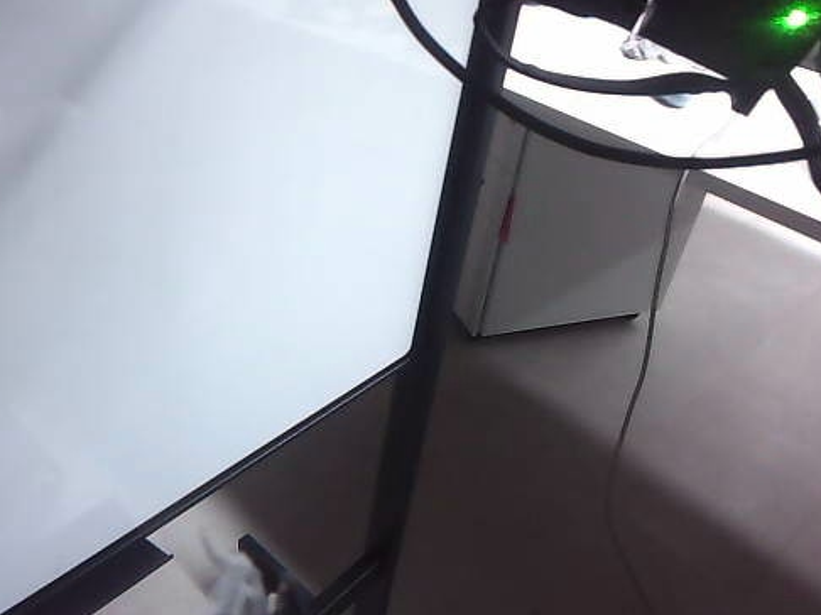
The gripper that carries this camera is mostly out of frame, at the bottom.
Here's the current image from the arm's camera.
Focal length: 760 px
Based on this wrist cam shot, is the whiteboard at (119,136) left of where the TCP is now? (Y/N) Answer: Y
Forward gap along the approach axis between gripper tips and the whiteboard at (119,136)? Give it in mm. Answer: It's 325 mm.
